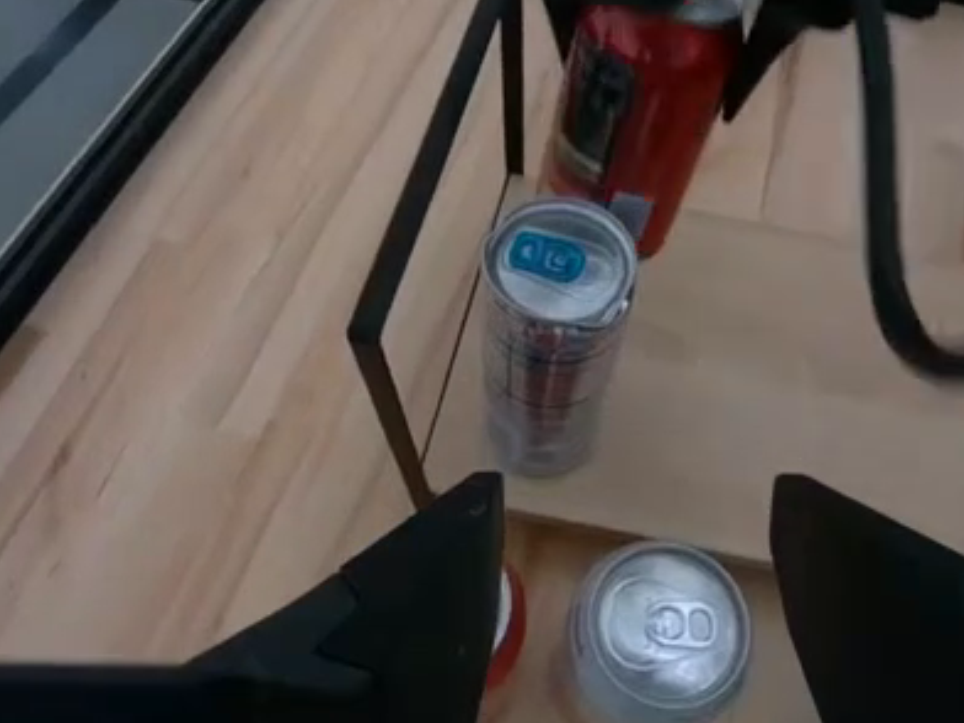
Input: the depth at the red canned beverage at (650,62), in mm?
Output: around 289 mm
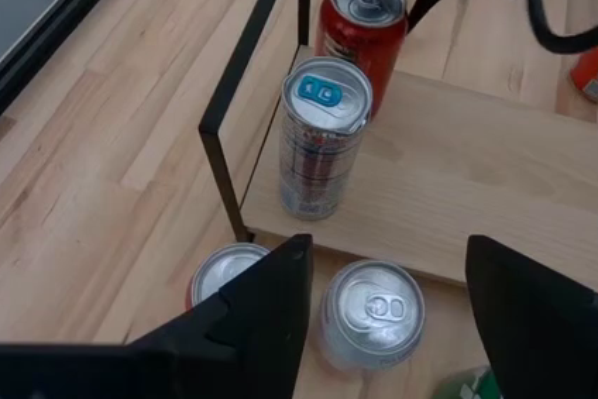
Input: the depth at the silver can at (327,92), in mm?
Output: around 264 mm
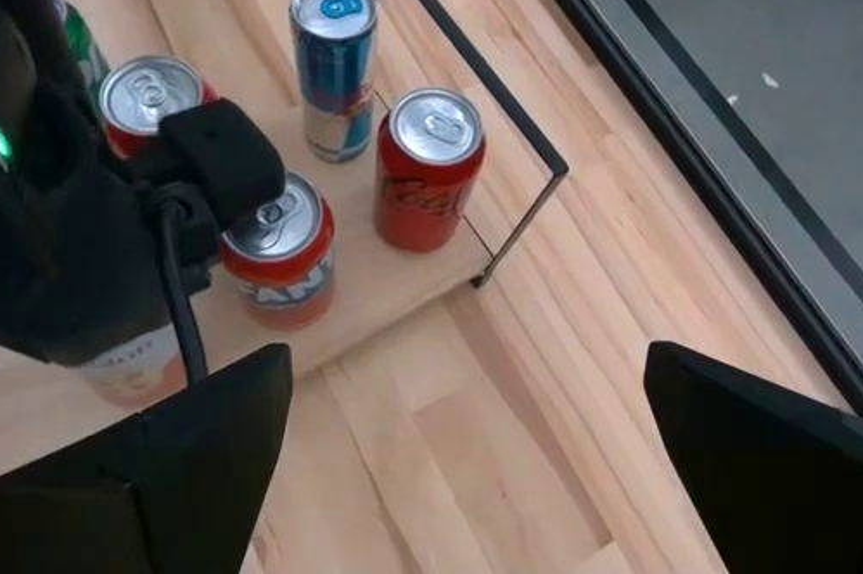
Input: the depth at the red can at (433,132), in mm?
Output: around 325 mm
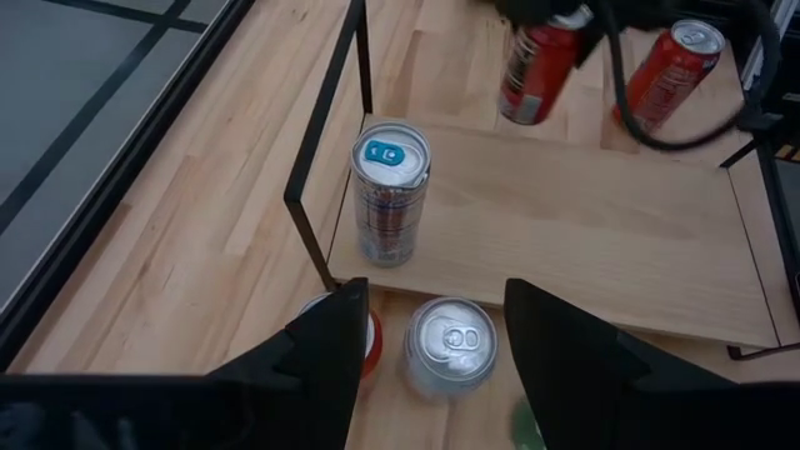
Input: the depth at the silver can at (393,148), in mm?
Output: around 265 mm
